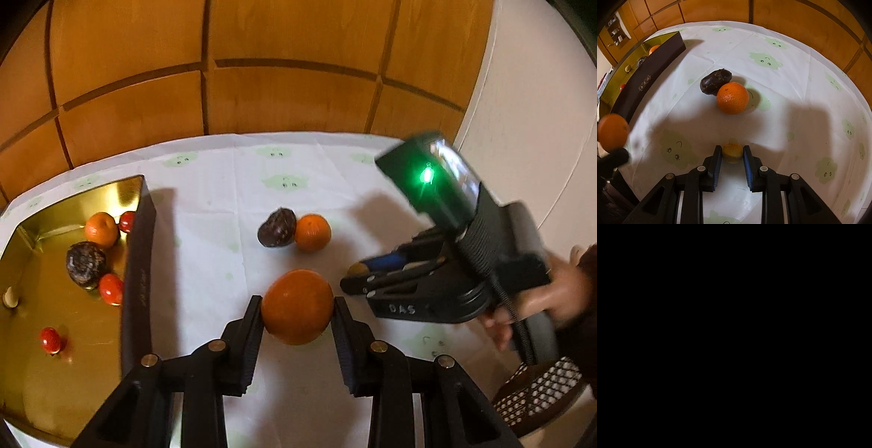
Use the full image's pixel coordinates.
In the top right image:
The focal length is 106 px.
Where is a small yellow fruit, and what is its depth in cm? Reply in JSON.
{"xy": [732, 153], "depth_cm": 10.7}
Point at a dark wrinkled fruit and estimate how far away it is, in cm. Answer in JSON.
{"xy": [715, 83], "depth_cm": 12.3}
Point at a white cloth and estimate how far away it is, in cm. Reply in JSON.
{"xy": [794, 103], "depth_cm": 14.3}
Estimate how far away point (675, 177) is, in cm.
6.4
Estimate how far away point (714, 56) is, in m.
0.182
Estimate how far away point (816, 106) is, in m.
0.140
